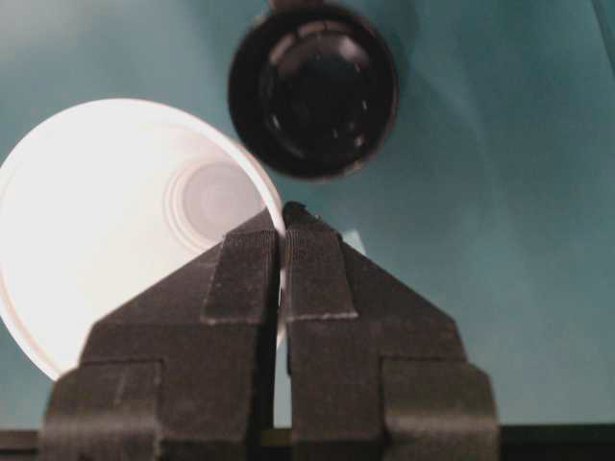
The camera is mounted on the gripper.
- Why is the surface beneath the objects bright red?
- It is blue-green, not red.
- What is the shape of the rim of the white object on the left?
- The rim of the white object is round.
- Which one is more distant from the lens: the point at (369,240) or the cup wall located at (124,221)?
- the point at (369,240)
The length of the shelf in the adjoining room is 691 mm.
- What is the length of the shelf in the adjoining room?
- The shelf in the adjoining room is 691 mm long.
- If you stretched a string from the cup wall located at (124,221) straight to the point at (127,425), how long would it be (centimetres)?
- 11.6 cm
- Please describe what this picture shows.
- The picture shows a dark gripper at the rim of a round white vessel, with a smaller black round object nearby on a blue-green surface.
